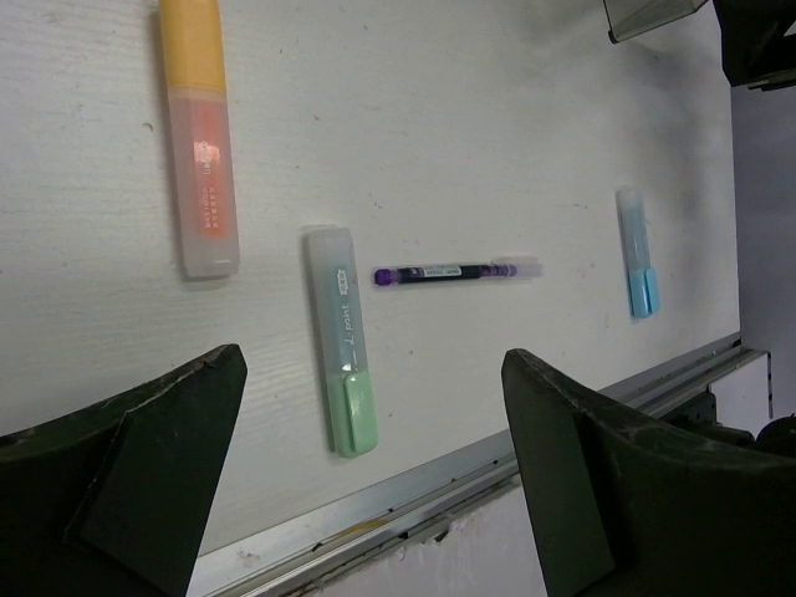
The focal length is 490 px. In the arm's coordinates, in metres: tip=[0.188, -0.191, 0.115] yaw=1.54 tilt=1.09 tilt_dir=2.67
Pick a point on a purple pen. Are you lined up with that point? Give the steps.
Purple pen: at (524, 268)
Where the gripper would land if lowered vertically: (242, 345)
Gap right in the image ≈ 0.205 m
Gap up in the image ≈ 0.050 m
Image right, in the arm's axes = (cos(yaw), sin(yaw)) = (cos(1.54), sin(1.54)) = (0.031, 1.000)
Image up, in the arm's axes = (-sin(yaw), cos(yaw)) = (-1.000, 0.031)
Move = gap right × image right + gap up × image up = 0.205 × (0.031, 1.000) + 0.050 × (-1.000, 0.031) = (-0.044, 0.207) m
Goal = tip + move = (0.188, -0.191) + (-0.044, 0.207) = (0.144, 0.016) m
Length of the move = √((-0.044)² + 0.207²) = 0.212 m
Lined up (within 0.02 m)? 0.212 ≥ 0.02, so no
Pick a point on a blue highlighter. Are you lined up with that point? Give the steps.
Blue highlighter: at (642, 279)
Where the gripper would land if lowered vertically: (242, 345)
Gap right in the image ≈ 0.355 m
Gap up in the image ≈ 0.050 m
Image right, in the arm's axes = (cos(yaw), sin(yaw)) = (cos(1.54), sin(1.54)) = (0.031, 1.000)
Image up, in the arm's axes = (-sin(yaw), cos(yaw)) = (-1.000, 0.031)
Move = gap right × image right + gap up × image up = 0.355 × (0.031, 1.000) + 0.050 × (-1.000, 0.031) = (-0.039, 0.357) m
Goal = tip + move = (0.188, -0.191) + (-0.039, 0.357) = (0.149, 0.166) m
Length of the move = √((-0.039)² + 0.357²) = 0.359 m
Lined up (within 0.02 m)? 0.359 ≥ 0.02, so no
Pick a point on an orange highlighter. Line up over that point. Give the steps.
Orange highlighter: at (189, 21)
Where the gripper would land if lowered vertically: (242, 345)
Gap right in the image ≈ -0.034 m
Gap up in the image ≈ 0.132 m
Image right, in the arm's axes = (cos(yaw), sin(yaw)) = (cos(1.54), sin(1.54)) = (0.031, 1.000)
Image up, in the arm's axes = (-sin(yaw), cos(yaw)) = (-1.000, 0.031)
Move = gap right × image right + gap up × image up = -0.034 × (0.031, 1.000) + 0.132 × (-1.000, 0.031) = (-0.133, -0.030) m
Goal = tip + move = (0.188, -0.191) + (-0.133, -0.030) = (0.055, -0.221) m
Length of the move = √((-0.133)² + (-0.030)²) = 0.136 m
Lined up before the move (within 0.02 m)? 0.136 ≥ 0.02, so no
